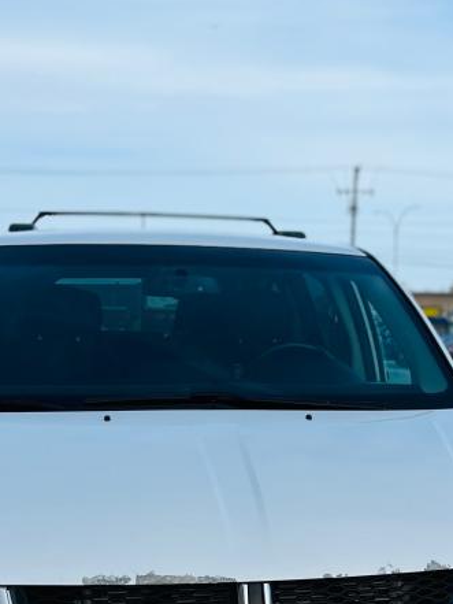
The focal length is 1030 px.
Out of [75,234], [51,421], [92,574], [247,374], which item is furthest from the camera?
[75,234]

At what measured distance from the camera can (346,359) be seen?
12.6ft

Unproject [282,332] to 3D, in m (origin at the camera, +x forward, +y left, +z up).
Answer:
(3.79, -0.21, -0.11)

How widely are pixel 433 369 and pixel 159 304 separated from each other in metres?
1.00

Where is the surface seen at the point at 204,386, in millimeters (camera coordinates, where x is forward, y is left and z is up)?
(3241, 69, -269)

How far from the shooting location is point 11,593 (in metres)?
2.18

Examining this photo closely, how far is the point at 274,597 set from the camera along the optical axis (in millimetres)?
2174

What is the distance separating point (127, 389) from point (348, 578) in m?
1.18

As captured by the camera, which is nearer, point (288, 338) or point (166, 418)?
point (166, 418)

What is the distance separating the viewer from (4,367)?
11.0ft

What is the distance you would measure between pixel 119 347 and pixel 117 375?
179mm

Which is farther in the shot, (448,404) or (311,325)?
(311,325)

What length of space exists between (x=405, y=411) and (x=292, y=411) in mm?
365

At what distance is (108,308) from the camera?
3.69m

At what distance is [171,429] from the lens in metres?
2.84

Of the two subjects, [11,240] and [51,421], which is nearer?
[51,421]

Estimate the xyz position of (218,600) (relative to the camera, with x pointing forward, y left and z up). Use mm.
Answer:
(2165, 18, -640)

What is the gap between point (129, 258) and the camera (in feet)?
12.8

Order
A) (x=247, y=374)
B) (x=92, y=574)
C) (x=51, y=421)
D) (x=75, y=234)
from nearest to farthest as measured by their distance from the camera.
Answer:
(x=92, y=574)
(x=51, y=421)
(x=247, y=374)
(x=75, y=234)

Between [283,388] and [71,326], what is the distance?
793 mm

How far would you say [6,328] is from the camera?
140 inches

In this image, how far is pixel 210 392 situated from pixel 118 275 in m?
0.82

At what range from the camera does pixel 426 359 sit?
362 cm
